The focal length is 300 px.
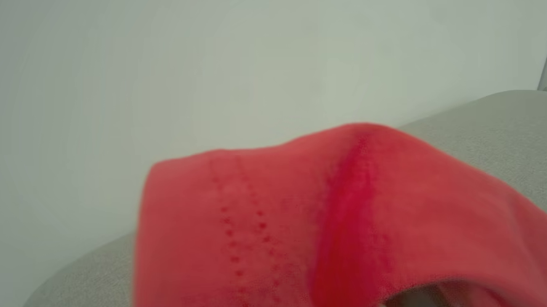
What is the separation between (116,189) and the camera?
15.52 inches

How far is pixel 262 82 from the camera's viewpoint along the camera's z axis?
0.43 m

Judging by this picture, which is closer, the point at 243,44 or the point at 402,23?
the point at 243,44

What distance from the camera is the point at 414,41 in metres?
0.51

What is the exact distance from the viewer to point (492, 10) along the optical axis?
0.57 m

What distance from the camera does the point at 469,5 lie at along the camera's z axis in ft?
1.75

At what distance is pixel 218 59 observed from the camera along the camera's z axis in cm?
39.7

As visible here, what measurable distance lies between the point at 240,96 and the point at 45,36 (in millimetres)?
205

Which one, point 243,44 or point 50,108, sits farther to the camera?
point 243,44

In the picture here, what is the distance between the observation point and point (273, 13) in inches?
15.94

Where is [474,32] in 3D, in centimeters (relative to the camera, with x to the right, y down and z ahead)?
(38.4, -23.5, 56.8)

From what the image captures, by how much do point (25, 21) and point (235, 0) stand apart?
0.670 ft

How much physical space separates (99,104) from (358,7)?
1.169 ft

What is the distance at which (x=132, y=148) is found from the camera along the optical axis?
0.39 m

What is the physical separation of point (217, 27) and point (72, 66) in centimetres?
15.7

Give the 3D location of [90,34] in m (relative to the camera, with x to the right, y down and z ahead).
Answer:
(-0.179, -0.115, 0.333)

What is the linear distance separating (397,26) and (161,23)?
0.34 m

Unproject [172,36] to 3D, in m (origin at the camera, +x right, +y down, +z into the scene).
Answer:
(-0.110, -0.127, 0.367)

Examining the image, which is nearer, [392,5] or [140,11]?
[140,11]

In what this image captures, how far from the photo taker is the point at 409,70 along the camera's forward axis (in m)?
0.52

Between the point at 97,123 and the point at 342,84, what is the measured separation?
0.34 m
